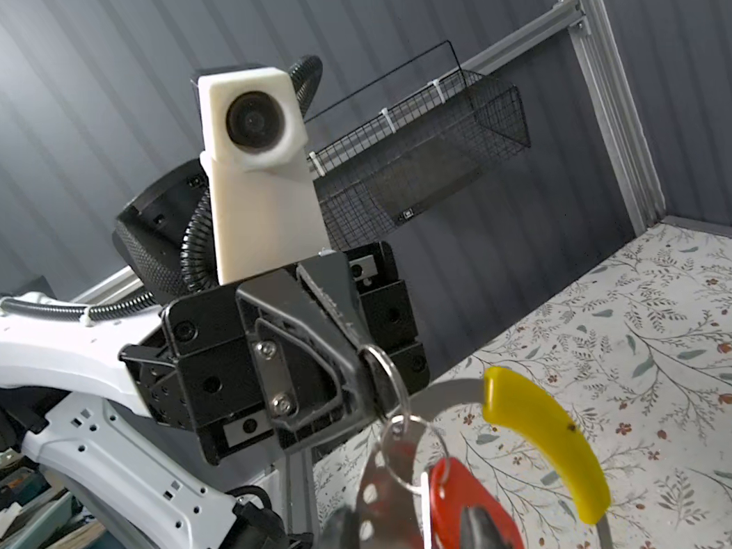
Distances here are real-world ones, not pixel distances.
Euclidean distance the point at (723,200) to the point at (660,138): 5 in.
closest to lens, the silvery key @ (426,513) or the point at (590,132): The silvery key @ (426,513).
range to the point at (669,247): 28 in.
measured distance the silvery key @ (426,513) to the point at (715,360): 22 in.
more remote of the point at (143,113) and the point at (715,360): The point at (143,113).
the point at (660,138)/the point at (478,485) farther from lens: The point at (660,138).
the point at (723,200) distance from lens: 27 in.
